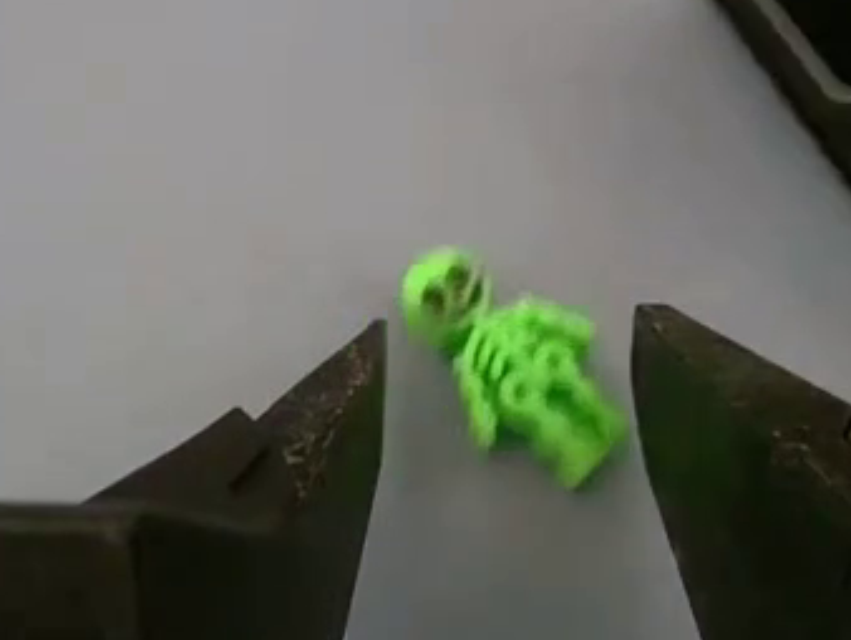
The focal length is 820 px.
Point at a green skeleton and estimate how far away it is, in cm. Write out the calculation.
Position in the image: (517, 346)
Opposite edges: (456, 249), (586, 474)
Apparent span = sqrt((586 - 456)^2 + (474 - 249)^2) = 260 px
Real span ≈ 3.2 cm
Depth = focal length * real span / apparent span = 820 * 3.2 / 260 = 10.1 cm
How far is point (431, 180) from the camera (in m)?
0.132
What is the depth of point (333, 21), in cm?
14.9
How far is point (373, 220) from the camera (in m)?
0.127
